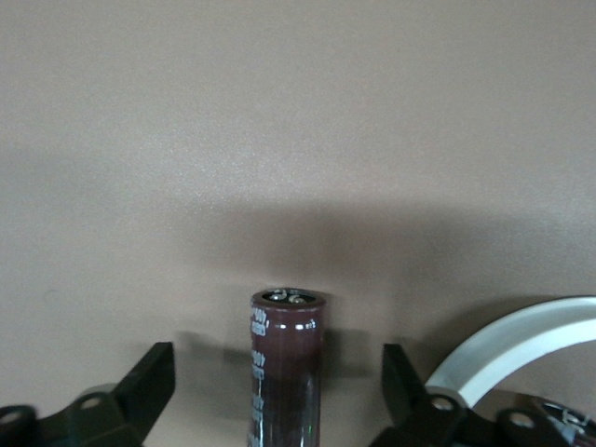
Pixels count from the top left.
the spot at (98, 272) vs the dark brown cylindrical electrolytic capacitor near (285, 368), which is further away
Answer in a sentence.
Given the spot at (98, 272) and the dark brown cylindrical electrolytic capacitor near (285, 368), the farther one from the lens is the spot at (98, 272).
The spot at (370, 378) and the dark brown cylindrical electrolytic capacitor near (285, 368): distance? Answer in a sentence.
As the crow flies, the spot at (370, 378) to the dark brown cylindrical electrolytic capacitor near (285, 368) is 46 mm.
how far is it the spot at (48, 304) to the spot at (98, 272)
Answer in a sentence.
The estimated distance from the spot at (98, 272) to the spot at (48, 304) is 29 mm.
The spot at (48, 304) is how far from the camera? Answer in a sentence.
From the lens, the spot at (48, 304) is about 166 mm away.
